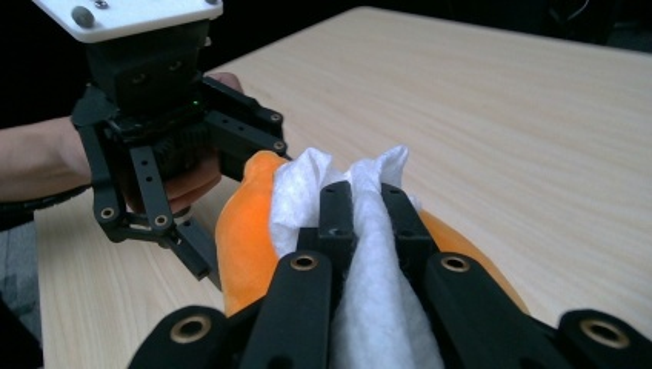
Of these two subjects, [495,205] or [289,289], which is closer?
[289,289]

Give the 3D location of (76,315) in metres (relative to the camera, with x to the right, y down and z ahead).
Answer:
(-0.182, 0.096, 0.242)

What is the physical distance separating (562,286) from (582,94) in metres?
0.231

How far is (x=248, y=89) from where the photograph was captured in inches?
18.66

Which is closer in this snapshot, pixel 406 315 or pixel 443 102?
pixel 406 315

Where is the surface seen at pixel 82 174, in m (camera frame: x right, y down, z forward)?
(-0.174, -0.007, 0.237)

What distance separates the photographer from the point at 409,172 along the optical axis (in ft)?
0.953

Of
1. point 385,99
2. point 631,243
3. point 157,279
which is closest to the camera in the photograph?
point 631,243

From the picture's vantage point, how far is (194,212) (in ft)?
0.997

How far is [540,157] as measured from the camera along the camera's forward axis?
27.6cm

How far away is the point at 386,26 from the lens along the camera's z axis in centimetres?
56.1

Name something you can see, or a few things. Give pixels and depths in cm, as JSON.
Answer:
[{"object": "white tissue", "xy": [362, 306], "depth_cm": 6.2}]

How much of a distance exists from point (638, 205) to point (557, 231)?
60 mm

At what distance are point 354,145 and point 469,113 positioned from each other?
4.85 inches

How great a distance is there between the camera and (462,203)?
255mm

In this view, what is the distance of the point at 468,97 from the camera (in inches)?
14.21

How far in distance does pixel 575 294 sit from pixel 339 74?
0.364 m

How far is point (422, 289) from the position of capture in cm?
7.6
